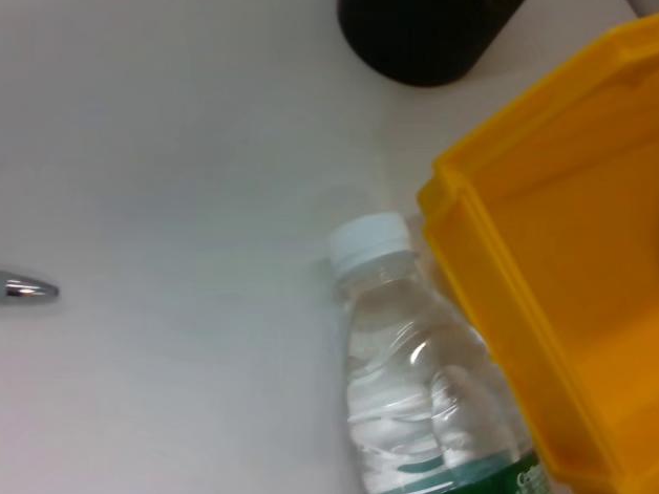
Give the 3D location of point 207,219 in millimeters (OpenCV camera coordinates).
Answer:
(-51, -11, 264)

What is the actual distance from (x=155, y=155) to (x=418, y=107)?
12.8cm

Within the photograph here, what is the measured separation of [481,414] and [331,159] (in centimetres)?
13.0

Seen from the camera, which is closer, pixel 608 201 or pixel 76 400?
pixel 76 400

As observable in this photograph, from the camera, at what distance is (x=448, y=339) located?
9.06 inches

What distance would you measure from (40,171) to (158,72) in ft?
0.220

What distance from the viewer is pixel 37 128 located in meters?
0.259

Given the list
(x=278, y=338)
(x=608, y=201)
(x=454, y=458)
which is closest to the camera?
(x=454, y=458)

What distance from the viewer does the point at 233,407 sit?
0.789ft

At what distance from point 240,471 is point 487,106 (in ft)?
0.688

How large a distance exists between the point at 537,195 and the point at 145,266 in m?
0.187

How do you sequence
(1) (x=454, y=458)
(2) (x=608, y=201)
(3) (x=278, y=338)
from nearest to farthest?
1. (1) (x=454, y=458)
2. (3) (x=278, y=338)
3. (2) (x=608, y=201)

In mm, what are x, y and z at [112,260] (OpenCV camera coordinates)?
(-84, 5, 248)

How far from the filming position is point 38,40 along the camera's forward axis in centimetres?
27.3

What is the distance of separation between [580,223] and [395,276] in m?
0.128

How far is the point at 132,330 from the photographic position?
0.241 metres

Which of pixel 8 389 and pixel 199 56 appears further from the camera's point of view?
pixel 199 56

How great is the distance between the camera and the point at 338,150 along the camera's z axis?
29.1 cm

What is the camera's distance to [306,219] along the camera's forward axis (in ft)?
0.903

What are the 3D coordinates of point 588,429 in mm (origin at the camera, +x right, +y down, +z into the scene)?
(85, 60, 210)

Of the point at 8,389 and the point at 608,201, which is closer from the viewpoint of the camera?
the point at 8,389

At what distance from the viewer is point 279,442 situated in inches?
9.47

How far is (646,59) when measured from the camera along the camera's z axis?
204 mm
